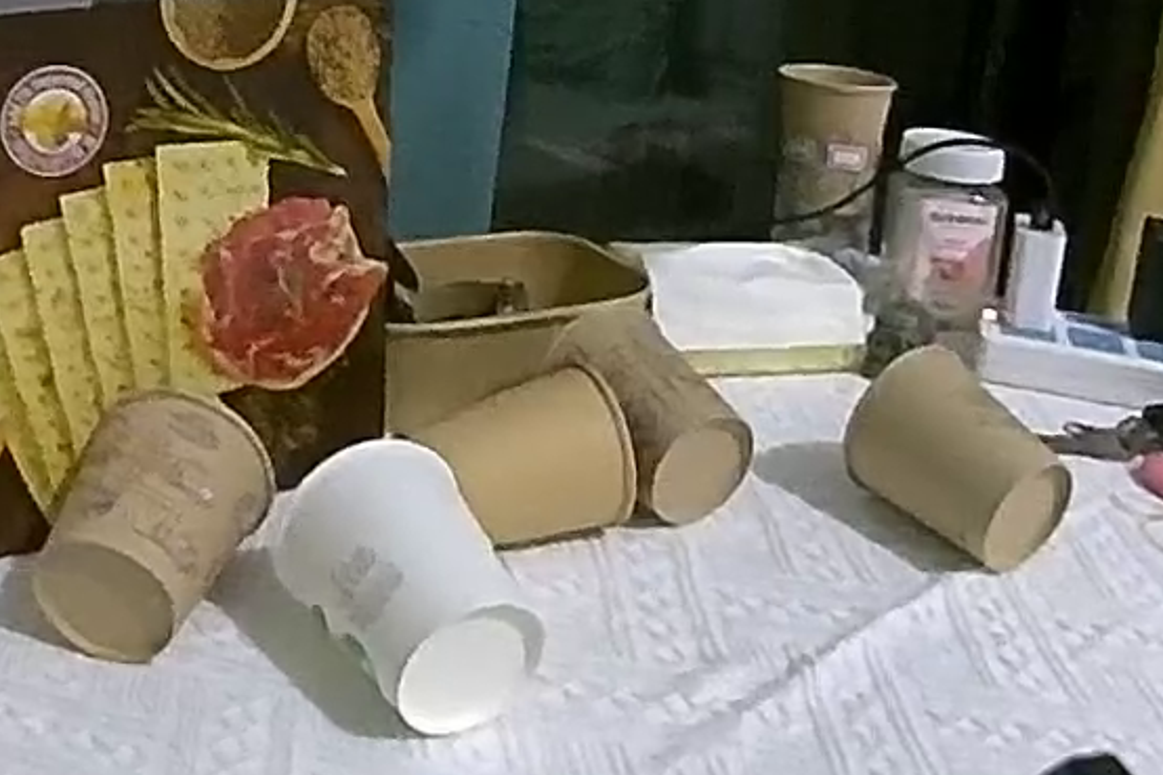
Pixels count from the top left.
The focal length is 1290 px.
Would a small pan to the right move the white cup at pixel column 387, row 555 closer to the edge of the picture?
[A] no
[B] yes
Answer: B
In a frame centered on the white cup at pixel column 387, row 555 with image x pointing right, is the x coordinate of the brown cup at pixel column 166, row 488 negative or positive?
[A] positive
[B] negative
Answer: B
Which half of the photo should I crop off to keep the brown cup at pixel column 166, row 488, right or left?
[A] right
[B] left
Answer: A
